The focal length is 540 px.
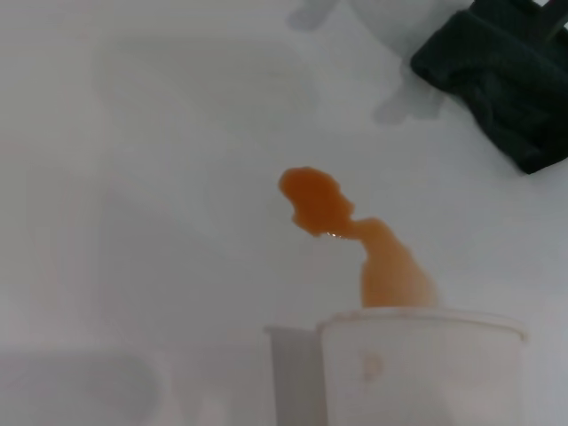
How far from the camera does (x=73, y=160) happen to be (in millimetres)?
220

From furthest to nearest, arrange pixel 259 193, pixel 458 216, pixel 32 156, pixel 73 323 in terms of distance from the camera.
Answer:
pixel 458 216 → pixel 259 193 → pixel 32 156 → pixel 73 323

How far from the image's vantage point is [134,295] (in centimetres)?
20.4

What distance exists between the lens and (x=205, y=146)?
24.1cm

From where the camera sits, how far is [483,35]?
289mm

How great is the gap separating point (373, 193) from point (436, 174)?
40 millimetres

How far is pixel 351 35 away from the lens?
11.78 inches

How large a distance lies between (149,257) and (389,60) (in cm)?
17.5

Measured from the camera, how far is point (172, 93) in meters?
0.249

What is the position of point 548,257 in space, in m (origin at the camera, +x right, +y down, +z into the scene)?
(0.135, 0.021, 0.273)

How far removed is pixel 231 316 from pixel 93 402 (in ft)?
0.186

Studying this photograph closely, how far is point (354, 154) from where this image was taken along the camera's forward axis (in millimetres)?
264

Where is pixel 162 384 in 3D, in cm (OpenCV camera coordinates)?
(-4.1, 6.0, 19.3)

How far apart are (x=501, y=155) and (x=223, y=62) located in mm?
156

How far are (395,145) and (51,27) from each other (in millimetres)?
171

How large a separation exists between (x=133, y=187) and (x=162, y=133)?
30 mm

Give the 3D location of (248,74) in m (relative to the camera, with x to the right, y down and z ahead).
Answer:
(-0.014, -0.070, 0.267)

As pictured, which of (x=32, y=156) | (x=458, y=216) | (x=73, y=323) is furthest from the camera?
(x=458, y=216)

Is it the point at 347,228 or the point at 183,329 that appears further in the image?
the point at 347,228

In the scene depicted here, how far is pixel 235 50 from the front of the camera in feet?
0.888

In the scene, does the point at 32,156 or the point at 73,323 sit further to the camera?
the point at 32,156

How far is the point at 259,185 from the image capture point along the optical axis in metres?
0.241

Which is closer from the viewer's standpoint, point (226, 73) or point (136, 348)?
point (136, 348)
